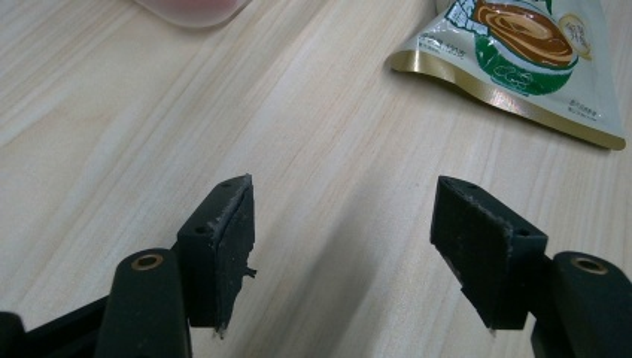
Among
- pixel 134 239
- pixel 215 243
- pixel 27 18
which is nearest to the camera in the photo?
pixel 215 243

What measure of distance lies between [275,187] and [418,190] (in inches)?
2.47

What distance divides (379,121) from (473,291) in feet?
0.30

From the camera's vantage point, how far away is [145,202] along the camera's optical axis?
12.5 centimetres

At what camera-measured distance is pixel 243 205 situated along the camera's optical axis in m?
0.08

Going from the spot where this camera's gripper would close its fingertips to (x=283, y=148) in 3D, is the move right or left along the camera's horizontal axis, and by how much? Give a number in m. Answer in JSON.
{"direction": "left", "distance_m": 0.024}

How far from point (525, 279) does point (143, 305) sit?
7.2 centimetres

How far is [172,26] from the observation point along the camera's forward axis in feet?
0.50

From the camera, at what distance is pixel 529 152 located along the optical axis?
158 millimetres

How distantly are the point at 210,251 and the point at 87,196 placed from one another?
9.0 centimetres

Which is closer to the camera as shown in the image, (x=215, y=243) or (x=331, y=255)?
(x=215, y=243)

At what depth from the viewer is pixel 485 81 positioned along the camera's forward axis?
6.06 inches

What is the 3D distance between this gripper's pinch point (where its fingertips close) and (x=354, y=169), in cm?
3.2

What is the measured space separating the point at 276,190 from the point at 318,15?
9.7 cm

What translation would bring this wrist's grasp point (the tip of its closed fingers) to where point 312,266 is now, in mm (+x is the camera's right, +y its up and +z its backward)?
(-11, -26, -13)

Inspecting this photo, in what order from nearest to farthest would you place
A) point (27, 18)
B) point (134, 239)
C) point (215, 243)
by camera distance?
point (215, 243) < point (134, 239) < point (27, 18)

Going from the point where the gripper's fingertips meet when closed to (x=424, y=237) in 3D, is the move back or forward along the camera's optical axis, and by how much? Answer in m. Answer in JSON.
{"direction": "forward", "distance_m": 0.023}

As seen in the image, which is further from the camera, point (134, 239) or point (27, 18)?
point (27, 18)

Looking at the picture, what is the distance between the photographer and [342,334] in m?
0.12

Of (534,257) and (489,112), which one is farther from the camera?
(489,112)

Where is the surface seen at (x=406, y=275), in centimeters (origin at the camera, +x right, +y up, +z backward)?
(3.6, -3.9, -13.0)

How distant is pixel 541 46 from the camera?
0.524ft

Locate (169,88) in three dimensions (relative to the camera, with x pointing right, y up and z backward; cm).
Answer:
(-6.5, 4.0, -14.2)

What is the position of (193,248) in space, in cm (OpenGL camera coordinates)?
(-2.4, -1.3, -6.3)

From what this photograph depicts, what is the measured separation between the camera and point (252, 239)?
93 millimetres

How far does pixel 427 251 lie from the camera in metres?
0.14

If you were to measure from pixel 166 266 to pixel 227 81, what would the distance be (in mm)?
107
